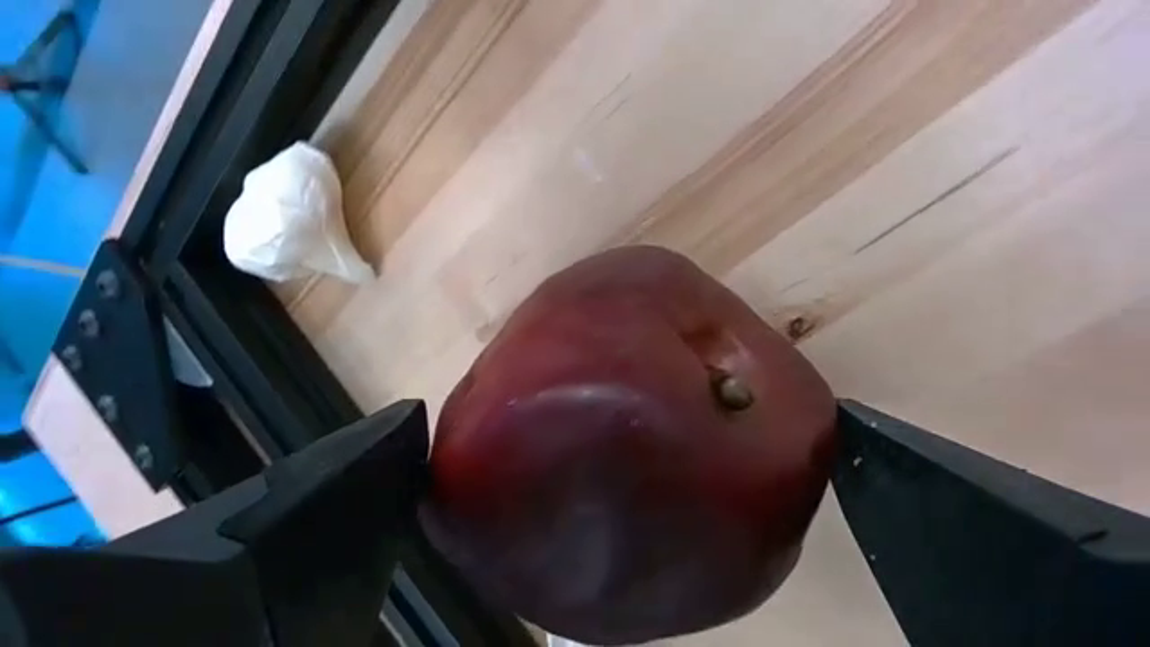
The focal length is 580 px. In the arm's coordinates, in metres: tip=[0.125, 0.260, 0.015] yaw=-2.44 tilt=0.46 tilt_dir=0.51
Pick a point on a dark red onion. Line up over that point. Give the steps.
Dark red onion: pixel (628, 441)
Spot straight below the gripper: (633, 430)
Offset right in the picture ≈ 0.011 m
Offset up in the picture ≈ 0.014 m
Picture right, in the arm's axes = (cos(yaw), sin(yaw)) = (cos(-2.44), sin(-2.44)) = (-0.764, -0.645)
Picture up, in the arm's axes = (-sin(yaw), cos(yaw)) = (0.645, -0.764)
Move = offset right × picture right + offset up × picture up = 0.011 × (-0.764, -0.645) + 0.014 × (0.645, -0.764) = (0.001, -0.018) m
Target = tip + move = (0.125, 0.260) + (0.001, -0.018) = (0.126, 0.242) m
Distance to move = √(0.001² + (-0.018)²) = 0.018 m
Lined up to begin with (within 0.02 m)? 0.018 < 0.02, so yes
